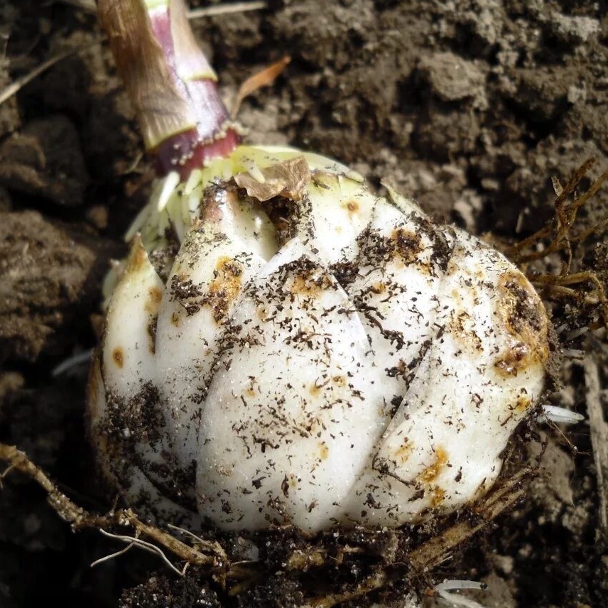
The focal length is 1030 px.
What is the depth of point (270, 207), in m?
0.200
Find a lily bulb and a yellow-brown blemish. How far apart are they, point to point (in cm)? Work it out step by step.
Lily bulb: at (306, 354), depth ≈ 18.1 cm
Yellow-brown blemish: at (521, 324), depth ≈ 18.8 cm
Gap across the image ≈ 4.0 cm
Depth gap = 18.8 − 18.1 = 0.7 cm
Total distance = √(gap across the image² + depth gap²) = √(4.0² + 0.7²) = 4.1 cm
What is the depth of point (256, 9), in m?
0.267
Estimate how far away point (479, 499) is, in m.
0.191
